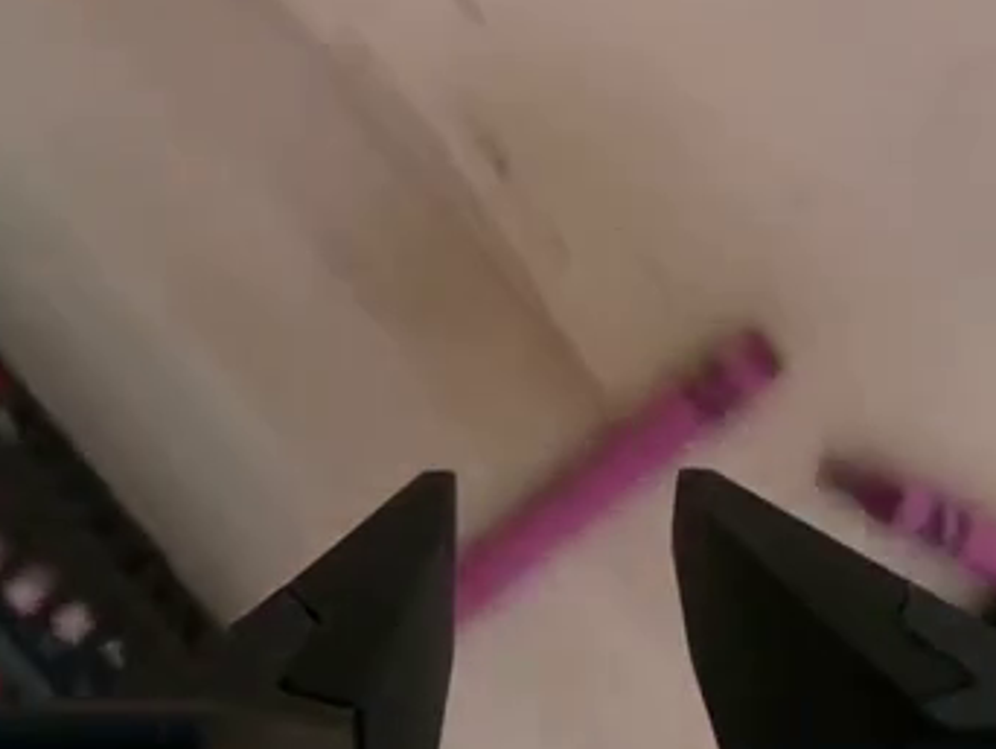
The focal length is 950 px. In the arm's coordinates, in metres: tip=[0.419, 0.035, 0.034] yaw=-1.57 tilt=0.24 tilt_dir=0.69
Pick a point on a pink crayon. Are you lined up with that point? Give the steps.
Pink crayon: at (639, 450)
Where the gripper would land: (594, 419)
Error right in the image ≈ 0.007 m
Error up in the image ≈ -0.003 m
Image right, in the arm's axes = (cos(yaw), sin(yaw)) = (cos(-1.57), sin(-1.57)) = (0.001, -1.000)
Image up, in the arm's axes = (-sin(yaw), cos(yaw)) = (1.000, 0.001)
Move = error right × image right + error up × image up = 0.007 × (0.001, -1.000) + (-0.003) × (1.000, 0.001) = (-0.003, -0.007) m
New position = tip + move = (0.419, 0.035) + (-0.003, -0.007) = (0.416, 0.028) m
Length of the move = √((-0.003)² + (-0.007)²) = 0.008 m
Lined up (within 0.02 m)? 0.008 < 0.02, so yes
